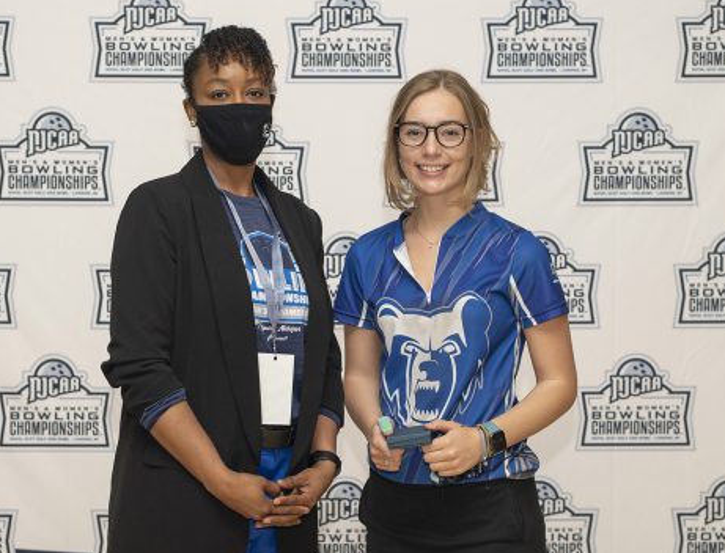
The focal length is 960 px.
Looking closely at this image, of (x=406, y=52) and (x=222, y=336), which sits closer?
(x=222, y=336)

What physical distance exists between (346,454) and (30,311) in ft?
3.57

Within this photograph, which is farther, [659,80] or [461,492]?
[659,80]

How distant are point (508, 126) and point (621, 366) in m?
0.85

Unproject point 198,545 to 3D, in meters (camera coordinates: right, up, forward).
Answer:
(-0.30, -0.50, 1.76)

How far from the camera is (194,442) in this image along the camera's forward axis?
1712 mm

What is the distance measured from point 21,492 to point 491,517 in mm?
1786

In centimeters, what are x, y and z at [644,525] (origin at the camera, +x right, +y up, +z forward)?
(90, -79, 308)

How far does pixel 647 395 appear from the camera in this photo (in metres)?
3.08

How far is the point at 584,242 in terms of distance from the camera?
3.07 metres

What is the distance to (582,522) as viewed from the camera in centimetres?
308

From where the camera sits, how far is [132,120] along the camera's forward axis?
9.78 ft

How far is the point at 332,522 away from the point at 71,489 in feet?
2.72

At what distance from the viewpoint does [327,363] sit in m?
2.02

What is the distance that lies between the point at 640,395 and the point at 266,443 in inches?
65.1

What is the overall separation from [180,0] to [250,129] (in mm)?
1304

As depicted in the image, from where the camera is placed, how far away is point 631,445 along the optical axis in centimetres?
308

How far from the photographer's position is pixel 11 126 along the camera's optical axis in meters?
2.97

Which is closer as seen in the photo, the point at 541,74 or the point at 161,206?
the point at 161,206

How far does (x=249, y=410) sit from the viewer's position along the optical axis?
1.79m

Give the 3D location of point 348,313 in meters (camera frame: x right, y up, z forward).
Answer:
(-0.03, -0.08, 1.97)
